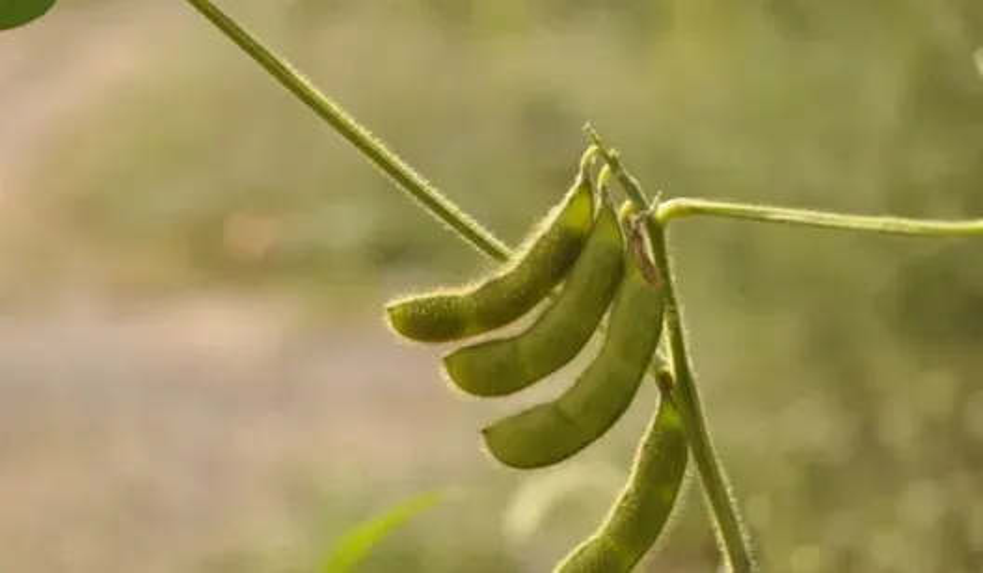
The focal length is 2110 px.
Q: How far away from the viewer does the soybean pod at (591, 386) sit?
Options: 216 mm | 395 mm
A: 395 mm
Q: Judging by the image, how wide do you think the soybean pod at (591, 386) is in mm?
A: 11 mm
